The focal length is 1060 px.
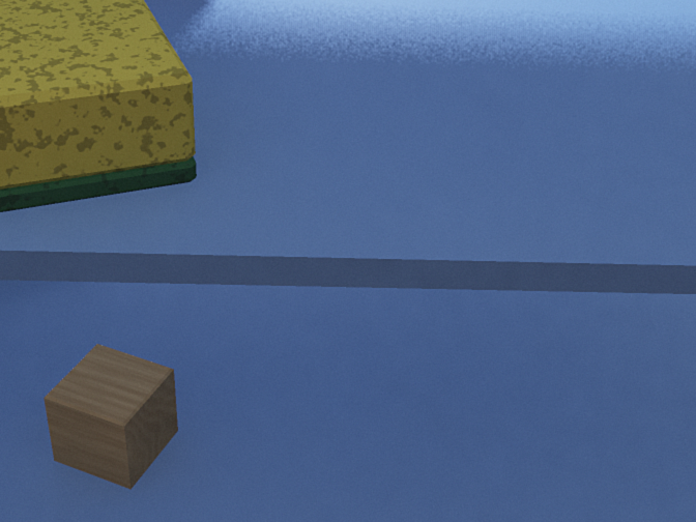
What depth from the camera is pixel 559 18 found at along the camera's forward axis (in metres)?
0.383

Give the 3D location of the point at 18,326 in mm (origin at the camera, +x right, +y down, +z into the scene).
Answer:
(-137, 27, 438)

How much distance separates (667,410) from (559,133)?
0.507 ft

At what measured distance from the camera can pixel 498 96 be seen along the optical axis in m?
0.329

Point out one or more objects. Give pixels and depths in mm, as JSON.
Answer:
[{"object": "sponge", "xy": [65, 99], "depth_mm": 252}, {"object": "block", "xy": [112, 415], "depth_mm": 353}]

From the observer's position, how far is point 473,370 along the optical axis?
0.429 metres

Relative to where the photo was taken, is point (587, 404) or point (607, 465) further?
point (587, 404)

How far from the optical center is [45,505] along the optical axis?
14.23 inches

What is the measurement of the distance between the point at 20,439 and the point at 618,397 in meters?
0.230

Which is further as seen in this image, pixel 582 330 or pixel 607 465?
pixel 582 330

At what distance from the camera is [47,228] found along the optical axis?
259mm

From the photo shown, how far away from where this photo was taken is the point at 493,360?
0.434 meters

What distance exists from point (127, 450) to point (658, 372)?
21.6cm

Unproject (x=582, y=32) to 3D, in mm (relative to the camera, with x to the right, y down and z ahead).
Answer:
(83, -81, 373)

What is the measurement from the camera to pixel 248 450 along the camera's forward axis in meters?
0.387

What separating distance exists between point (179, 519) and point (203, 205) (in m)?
0.137

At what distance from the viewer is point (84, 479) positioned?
1.221 ft
